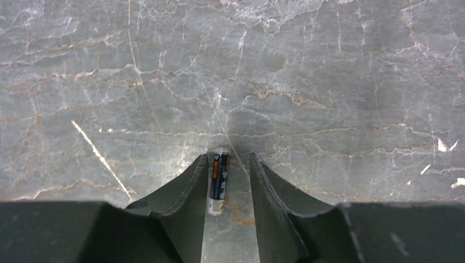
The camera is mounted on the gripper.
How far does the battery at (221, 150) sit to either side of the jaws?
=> Left by 0.2 inches
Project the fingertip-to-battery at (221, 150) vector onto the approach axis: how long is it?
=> 0.3 inches
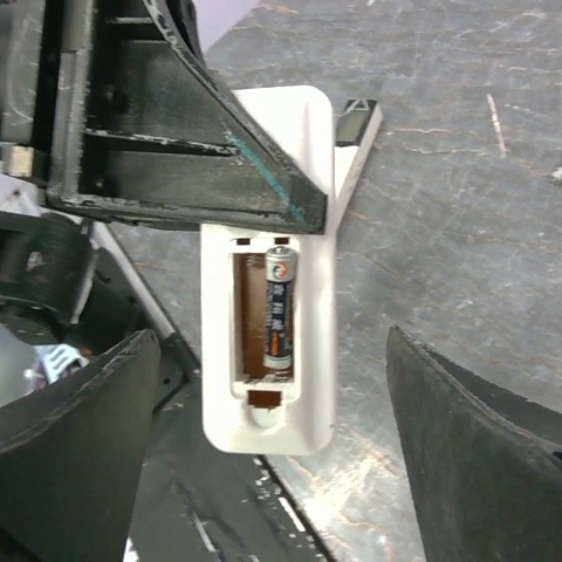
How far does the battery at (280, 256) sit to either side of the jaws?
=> Right by 0.1 inches
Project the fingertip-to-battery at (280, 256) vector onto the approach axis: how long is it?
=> 1.3 inches
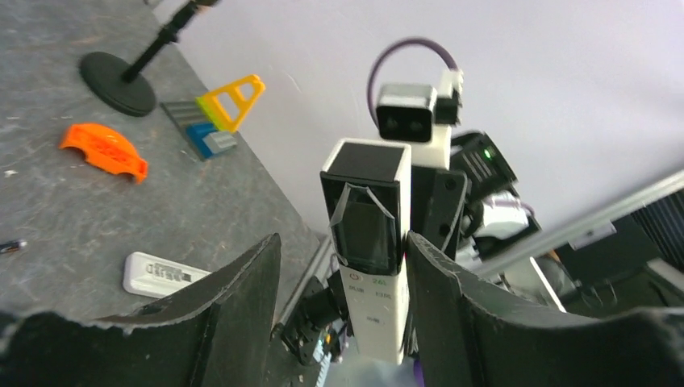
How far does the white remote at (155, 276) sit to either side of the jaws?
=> Left by 8.7 inches
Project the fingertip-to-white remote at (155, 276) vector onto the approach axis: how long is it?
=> 4.2 inches
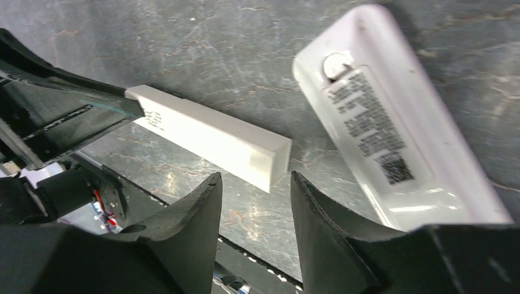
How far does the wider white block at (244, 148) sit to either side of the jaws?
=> Left by 0.3 inches
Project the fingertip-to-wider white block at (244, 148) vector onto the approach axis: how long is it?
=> 0.8 inches
